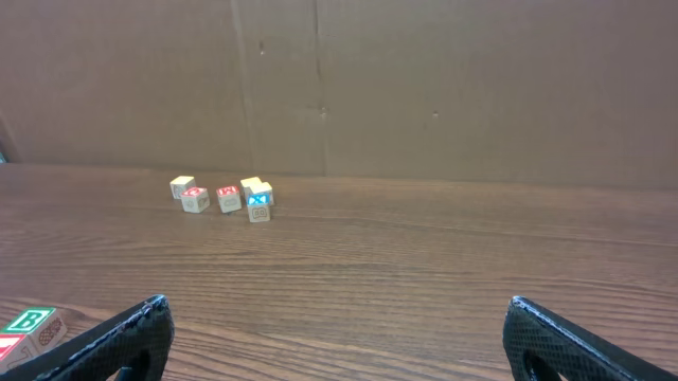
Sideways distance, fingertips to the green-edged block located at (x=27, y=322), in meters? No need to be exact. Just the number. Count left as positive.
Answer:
0.28
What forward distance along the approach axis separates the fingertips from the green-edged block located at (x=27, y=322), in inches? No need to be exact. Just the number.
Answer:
6
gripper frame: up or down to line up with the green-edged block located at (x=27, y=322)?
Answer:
down
